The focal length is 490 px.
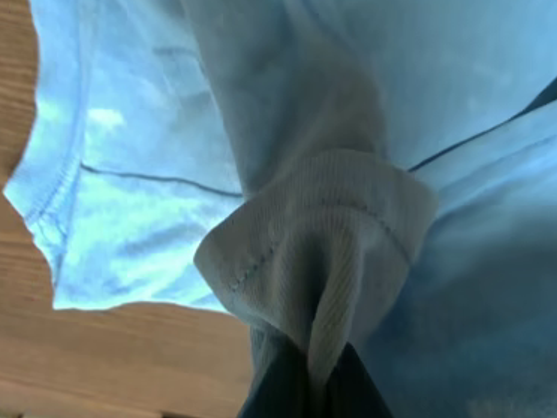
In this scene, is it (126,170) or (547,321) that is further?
(126,170)

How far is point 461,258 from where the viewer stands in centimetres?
17.8

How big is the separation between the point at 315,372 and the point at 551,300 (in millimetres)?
135

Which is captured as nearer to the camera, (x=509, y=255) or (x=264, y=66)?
(x=264, y=66)

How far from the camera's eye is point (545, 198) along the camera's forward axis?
0.532 feet

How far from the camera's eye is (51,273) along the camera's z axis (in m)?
0.257

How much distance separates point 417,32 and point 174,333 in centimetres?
23.2

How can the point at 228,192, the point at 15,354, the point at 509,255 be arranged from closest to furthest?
the point at 509,255 → the point at 228,192 → the point at 15,354

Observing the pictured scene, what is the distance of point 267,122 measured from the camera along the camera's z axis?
0.159 m

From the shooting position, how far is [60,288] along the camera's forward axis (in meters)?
0.245

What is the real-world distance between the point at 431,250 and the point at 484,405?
0.201 feet

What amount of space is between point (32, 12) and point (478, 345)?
19.4 cm

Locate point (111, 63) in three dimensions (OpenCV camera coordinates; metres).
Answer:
(-0.055, -0.049, 0.165)

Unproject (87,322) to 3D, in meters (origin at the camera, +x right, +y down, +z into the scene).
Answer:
(-0.116, 0.070, 0.312)

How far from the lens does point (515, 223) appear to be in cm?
16.9

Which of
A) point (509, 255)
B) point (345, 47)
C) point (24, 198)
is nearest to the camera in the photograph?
point (345, 47)

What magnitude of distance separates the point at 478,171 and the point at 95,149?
0.469 feet

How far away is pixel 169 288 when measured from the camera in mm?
249

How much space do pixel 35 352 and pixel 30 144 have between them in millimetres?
210

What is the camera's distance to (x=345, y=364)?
80 mm

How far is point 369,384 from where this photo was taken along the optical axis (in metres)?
0.074

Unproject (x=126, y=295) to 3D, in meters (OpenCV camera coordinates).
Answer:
(-0.074, 0.042, 0.248)
